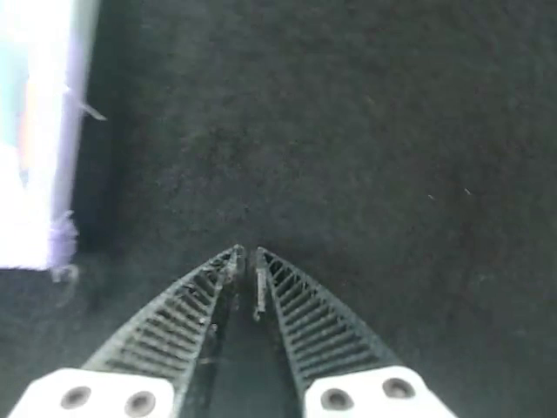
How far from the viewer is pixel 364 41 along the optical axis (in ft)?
0.510

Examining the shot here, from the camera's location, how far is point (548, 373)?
0.161 metres

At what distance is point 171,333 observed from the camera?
9.5 centimetres

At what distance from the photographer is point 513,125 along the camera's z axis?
16.6cm

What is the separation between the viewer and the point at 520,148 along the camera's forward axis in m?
0.166

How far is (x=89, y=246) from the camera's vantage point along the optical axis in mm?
138

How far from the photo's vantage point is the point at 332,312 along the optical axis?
0.336 feet

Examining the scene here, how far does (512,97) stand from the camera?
16.7 centimetres

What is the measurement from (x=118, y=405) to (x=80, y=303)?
75mm

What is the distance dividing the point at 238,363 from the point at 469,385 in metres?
0.093

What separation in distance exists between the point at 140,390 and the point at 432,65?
0.509ft

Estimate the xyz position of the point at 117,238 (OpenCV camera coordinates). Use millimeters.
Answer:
(-55, 12, 140)

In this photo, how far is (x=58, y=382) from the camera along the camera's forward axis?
0.076m

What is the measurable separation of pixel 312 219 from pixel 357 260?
0.024 metres

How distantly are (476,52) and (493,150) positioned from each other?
41 mm

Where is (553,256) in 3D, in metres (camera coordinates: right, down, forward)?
(0.118, 0.022, 0.165)

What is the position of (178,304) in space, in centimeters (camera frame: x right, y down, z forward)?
(-2.5, 2.7, 10.4)
